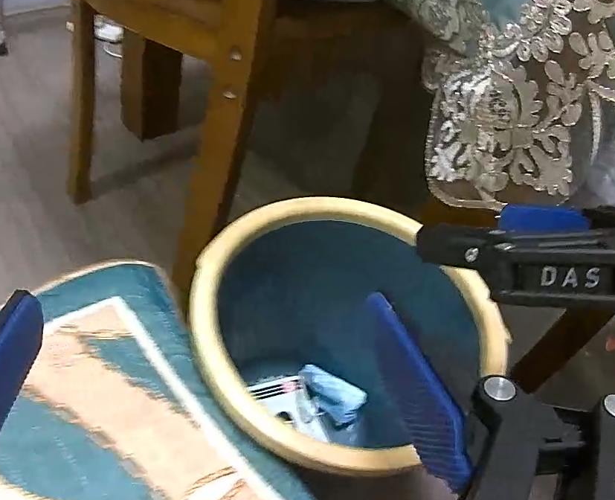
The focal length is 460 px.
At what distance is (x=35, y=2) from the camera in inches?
46.59

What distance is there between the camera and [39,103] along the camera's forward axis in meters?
0.907

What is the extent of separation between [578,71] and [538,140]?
0.073 meters

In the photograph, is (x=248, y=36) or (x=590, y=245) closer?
(x=590, y=245)

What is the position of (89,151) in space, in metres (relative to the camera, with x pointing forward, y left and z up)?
(0.665, 0.349, 0.155)

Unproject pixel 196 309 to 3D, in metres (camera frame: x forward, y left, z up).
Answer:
(0.315, 0.077, -0.043)

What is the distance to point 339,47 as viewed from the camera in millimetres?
451

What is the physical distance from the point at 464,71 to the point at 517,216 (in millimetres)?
215

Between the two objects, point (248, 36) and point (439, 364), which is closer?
point (439, 364)

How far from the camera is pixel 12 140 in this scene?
0.788 metres

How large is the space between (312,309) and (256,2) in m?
0.330

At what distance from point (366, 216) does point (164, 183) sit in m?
0.501

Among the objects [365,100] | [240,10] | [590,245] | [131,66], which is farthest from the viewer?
[365,100]

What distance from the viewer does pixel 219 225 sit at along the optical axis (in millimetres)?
510

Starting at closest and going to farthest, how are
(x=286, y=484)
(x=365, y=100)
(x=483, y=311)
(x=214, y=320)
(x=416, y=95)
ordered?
(x=286, y=484)
(x=214, y=320)
(x=483, y=311)
(x=416, y=95)
(x=365, y=100)

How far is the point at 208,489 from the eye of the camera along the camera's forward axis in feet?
0.837

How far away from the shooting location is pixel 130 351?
0.995 ft

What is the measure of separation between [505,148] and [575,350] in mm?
228

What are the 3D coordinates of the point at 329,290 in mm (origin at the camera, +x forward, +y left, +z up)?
(502, -24, -44)

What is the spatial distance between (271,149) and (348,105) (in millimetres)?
359

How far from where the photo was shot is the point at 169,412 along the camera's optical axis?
0.282 meters

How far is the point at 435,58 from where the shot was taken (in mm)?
484

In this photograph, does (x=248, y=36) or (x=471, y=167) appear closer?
(x=248, y=36)
